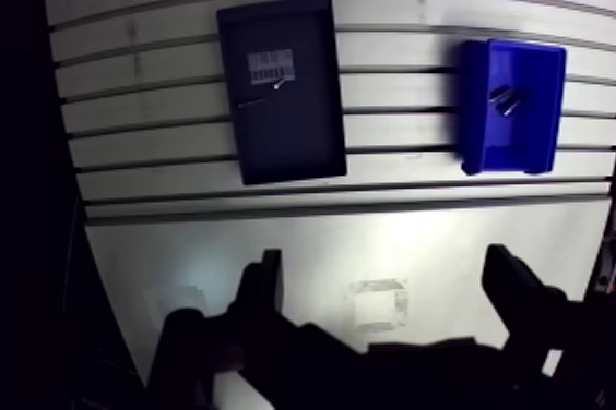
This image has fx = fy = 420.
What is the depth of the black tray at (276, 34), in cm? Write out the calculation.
Real size ≈ 12.8 cm
Edge pixels: (229, 96), (338, 85)
Size in the image = √((338 - 229)² + (96 - 85)²) = 110 px
Depth = focal length × real size / size in the image = 420 × 12.8 / 110 = 48.9 cm
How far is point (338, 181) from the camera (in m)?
0.529
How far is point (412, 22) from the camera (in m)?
0.443
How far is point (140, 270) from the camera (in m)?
0.570
